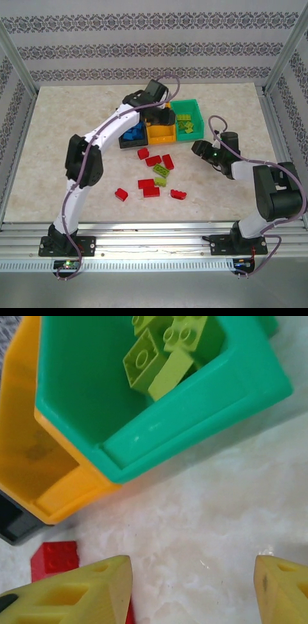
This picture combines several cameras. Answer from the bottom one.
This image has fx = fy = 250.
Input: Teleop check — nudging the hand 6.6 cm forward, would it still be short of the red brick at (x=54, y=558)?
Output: yes
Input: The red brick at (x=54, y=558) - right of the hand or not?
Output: no
